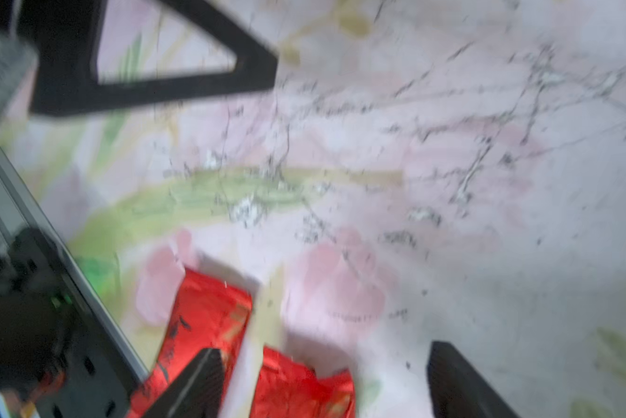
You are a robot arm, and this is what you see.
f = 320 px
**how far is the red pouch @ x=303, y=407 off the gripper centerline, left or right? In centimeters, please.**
1.0 cm left.

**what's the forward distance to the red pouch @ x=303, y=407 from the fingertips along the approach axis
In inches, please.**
Roughly 1.2 in ahead of the tips.

